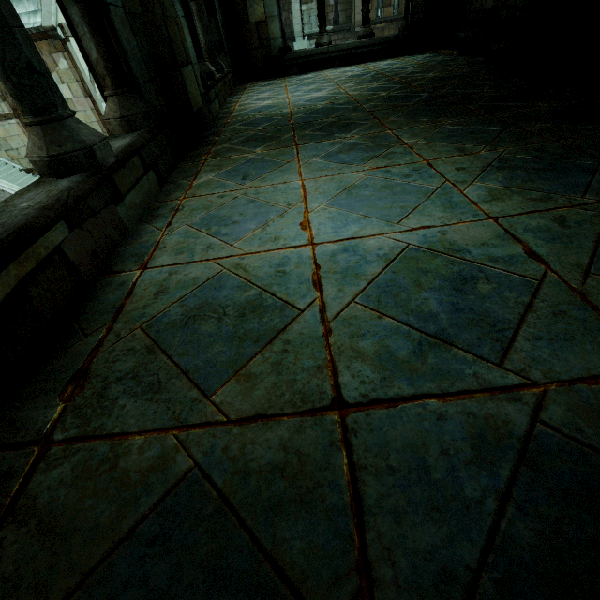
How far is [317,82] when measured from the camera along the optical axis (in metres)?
5.70

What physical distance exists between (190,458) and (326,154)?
2393 mm

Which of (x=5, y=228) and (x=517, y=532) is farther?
(x=5, y=228)

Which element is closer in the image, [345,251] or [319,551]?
[319,551]

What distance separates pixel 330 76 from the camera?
19.8 feet

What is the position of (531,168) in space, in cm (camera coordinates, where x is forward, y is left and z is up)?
(178, -137, 78)

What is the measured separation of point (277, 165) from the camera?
2.43 metres

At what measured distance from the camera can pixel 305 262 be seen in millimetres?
1379

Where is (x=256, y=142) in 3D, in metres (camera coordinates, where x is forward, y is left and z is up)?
(3.06, 0.44, 1.61)

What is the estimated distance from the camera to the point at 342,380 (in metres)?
0.90

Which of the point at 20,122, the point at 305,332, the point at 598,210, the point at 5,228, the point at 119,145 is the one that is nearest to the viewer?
the point at 305,332

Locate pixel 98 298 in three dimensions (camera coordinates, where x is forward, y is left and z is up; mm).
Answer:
(1382, 926, 6)

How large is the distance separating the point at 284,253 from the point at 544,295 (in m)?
1.03

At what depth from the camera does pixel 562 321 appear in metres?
0.95

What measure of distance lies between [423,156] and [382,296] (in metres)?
1.55

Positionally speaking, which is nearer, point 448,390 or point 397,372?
point 448,390

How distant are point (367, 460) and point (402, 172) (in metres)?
1.83

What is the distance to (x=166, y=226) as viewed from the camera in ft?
6.10

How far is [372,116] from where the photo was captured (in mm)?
3189

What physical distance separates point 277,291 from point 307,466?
689 millimetres

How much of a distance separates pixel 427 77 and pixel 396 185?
3.96 meters

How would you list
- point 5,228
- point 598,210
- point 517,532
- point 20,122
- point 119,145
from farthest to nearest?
point 20,122
point 119,145
point 598,210
point 5,228
point 517,532

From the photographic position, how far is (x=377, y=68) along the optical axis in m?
5.94
